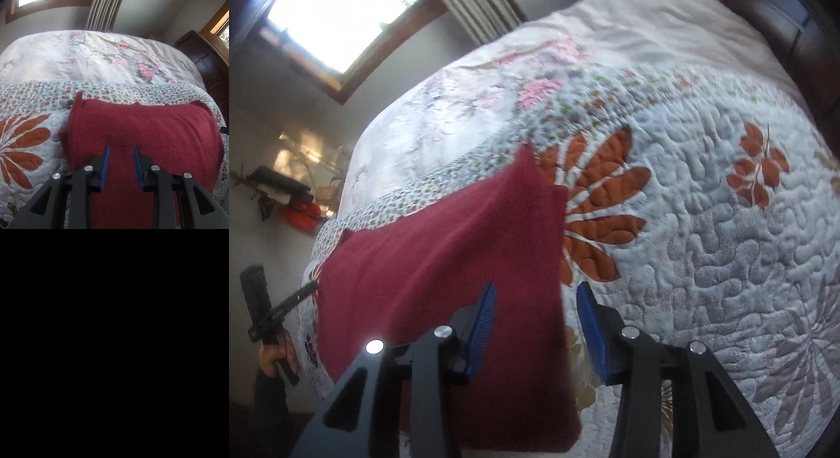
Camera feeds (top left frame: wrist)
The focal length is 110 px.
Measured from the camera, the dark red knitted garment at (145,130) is 17 centimeters away.
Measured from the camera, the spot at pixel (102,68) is 54 centimeters away.
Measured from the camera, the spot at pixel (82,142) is 14 centimeters away.
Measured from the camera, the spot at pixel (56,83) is 28 centimeters away.
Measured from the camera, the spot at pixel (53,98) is 22 centimeters away.
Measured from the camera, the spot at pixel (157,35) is 142 centimeters away.
